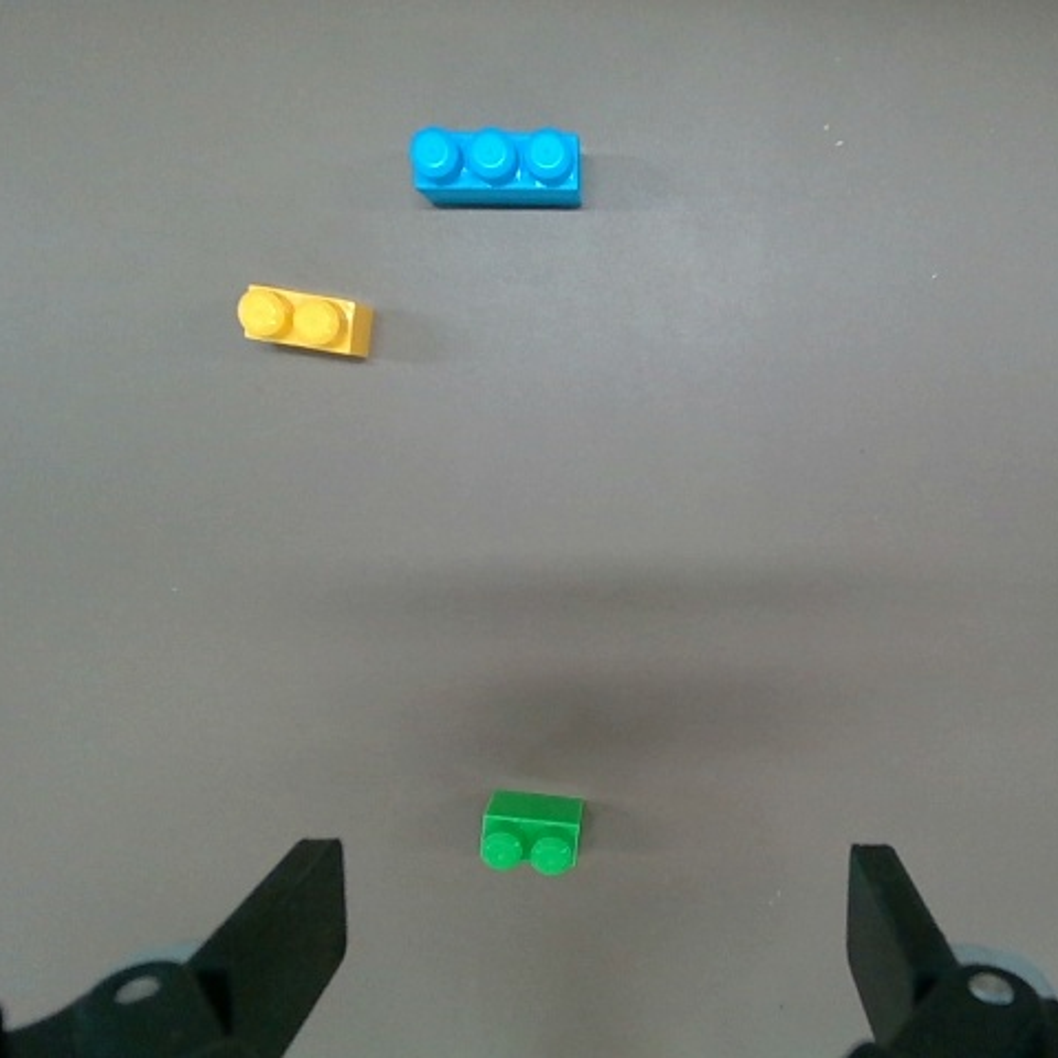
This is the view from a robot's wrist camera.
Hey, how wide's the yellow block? Width-wise, the yellow block comes in at 33 millimeters.
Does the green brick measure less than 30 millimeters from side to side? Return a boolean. false
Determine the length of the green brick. The longest measurement of the green brick is around 65 millimeters.
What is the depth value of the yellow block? The yellow block has a depth from the camera of 487 millimeters.
